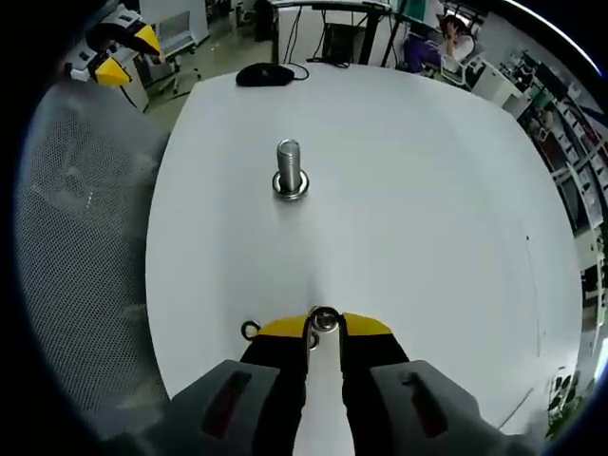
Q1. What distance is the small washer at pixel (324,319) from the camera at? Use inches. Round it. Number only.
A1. 5

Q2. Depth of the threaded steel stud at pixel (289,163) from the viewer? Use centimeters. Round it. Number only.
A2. 16

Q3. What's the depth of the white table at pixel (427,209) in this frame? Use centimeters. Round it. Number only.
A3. 22

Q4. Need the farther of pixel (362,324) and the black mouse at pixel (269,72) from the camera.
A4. black mouse at pixel (269,72)

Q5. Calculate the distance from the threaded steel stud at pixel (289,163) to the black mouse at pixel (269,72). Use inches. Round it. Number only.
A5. 10

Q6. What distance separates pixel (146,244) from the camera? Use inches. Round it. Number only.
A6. 7

